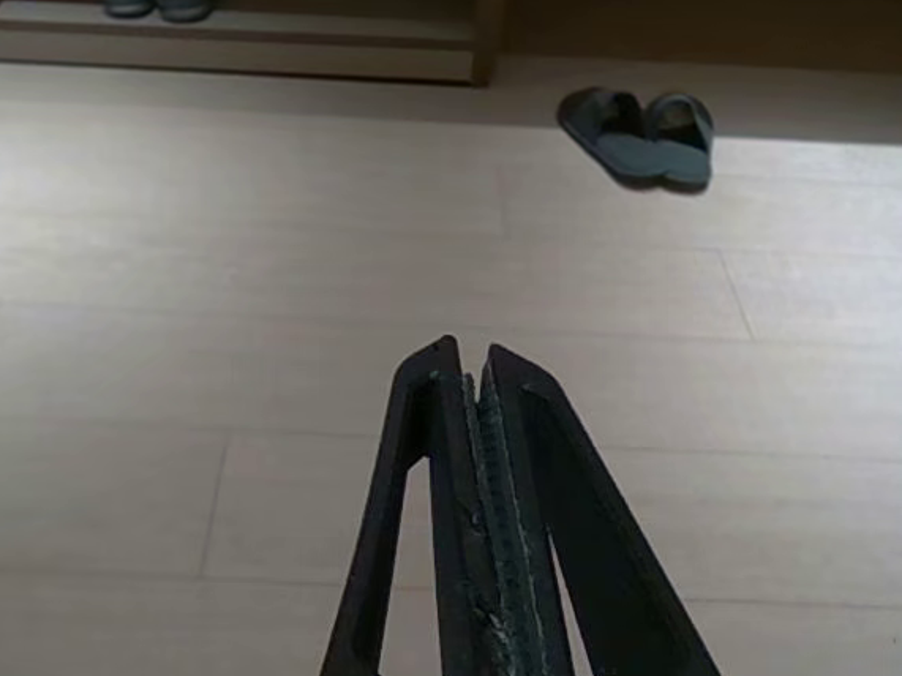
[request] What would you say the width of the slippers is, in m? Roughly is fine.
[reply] 0.2 metres.
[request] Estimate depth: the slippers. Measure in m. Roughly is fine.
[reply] 1.5 metres.
